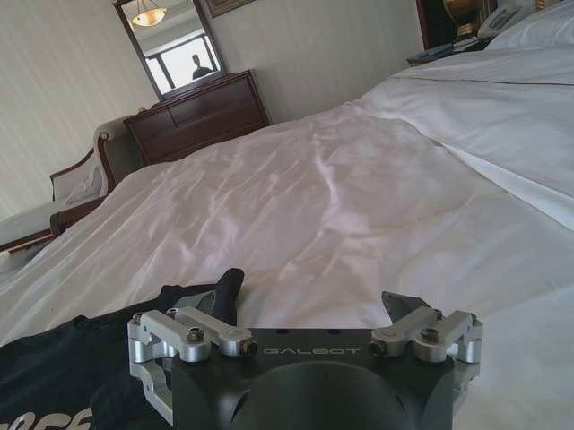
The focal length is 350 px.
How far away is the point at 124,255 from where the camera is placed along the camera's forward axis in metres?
0.728

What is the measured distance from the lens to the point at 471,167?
0.553 meters

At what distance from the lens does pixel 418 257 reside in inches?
15.67

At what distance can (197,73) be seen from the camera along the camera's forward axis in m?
3.203

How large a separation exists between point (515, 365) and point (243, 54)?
3372mm

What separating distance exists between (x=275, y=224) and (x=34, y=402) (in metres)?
0.401

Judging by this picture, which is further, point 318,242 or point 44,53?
point 44,53

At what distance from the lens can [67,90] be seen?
10.655ft

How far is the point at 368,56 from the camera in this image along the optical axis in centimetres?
321.1

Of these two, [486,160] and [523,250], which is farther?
[486,160]

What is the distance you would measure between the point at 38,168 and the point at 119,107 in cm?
110.1

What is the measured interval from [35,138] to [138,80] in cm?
121.5

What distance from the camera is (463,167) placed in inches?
22.15

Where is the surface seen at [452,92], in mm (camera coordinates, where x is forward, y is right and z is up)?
(764, 372, 275)

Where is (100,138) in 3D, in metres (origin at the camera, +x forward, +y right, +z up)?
(2.721, -1.427, 0.622)

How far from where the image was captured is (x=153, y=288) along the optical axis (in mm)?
571

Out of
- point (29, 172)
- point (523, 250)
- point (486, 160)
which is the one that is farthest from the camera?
point (29, 172)

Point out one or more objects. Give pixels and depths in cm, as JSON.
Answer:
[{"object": "shirt", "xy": [53, 385], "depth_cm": 41.2}]
